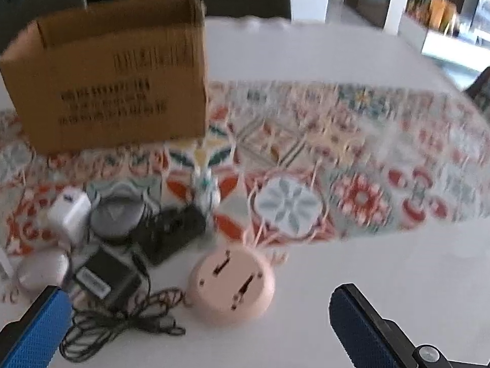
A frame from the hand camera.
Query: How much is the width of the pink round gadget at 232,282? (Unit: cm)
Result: 7.2 cm
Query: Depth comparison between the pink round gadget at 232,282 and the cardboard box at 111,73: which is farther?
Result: the cardboard box
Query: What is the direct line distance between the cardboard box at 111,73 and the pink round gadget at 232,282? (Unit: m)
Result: 0.243 m
